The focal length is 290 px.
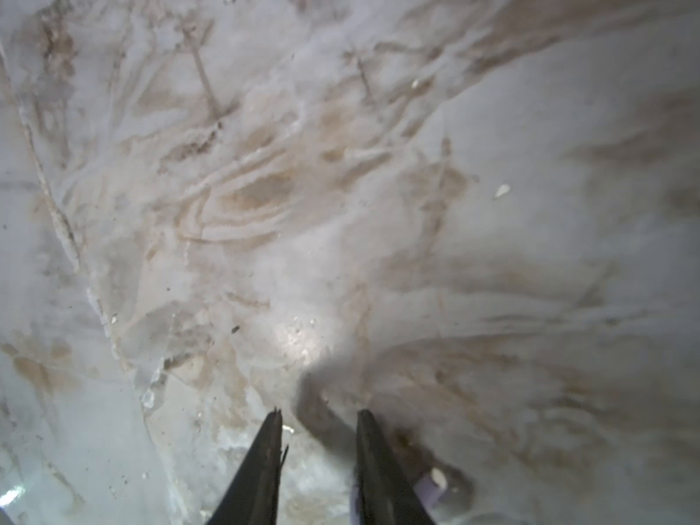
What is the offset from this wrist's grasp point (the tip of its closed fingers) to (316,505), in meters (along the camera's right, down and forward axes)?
(-0.002, 0.032, 0.012)

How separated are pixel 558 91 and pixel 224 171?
0.325 feet

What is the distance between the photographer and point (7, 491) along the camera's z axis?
0.504 ft

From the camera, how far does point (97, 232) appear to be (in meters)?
0.12

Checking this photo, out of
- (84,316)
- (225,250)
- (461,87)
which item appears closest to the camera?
(461,87)

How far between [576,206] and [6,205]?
0.23m

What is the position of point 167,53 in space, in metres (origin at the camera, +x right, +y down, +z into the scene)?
(-0.067, -0.072, 0.101)

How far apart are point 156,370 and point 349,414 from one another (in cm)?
8.4

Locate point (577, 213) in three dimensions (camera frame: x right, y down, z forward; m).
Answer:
(0.056, -0.012, 0.080)

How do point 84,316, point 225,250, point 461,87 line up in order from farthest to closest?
point 84,316
point 225,250
point 461,87

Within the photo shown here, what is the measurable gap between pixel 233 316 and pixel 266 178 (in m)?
0.05

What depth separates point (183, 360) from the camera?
0.372ft

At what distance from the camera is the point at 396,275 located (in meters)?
0.09

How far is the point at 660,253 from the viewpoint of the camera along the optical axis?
78mm

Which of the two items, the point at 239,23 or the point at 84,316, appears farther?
the point at 84,316

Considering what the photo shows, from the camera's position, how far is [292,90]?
0.09 metres

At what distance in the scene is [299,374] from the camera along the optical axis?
0.10m

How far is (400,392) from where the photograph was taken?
0.311 feet

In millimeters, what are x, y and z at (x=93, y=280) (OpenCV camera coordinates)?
(-115, 8, 121)

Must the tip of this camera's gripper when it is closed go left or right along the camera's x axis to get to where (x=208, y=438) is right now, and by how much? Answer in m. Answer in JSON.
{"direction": "left", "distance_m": 0.046}

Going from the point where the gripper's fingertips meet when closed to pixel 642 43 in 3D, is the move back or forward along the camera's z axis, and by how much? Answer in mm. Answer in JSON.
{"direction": "back", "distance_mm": 20}

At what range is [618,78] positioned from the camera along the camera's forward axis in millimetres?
76

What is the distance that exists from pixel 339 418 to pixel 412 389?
0.03 metres

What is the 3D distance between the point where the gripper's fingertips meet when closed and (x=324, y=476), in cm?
2.3

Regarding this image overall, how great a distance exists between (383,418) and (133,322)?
0.11 m

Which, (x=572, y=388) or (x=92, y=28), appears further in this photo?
(x=92, y=28)
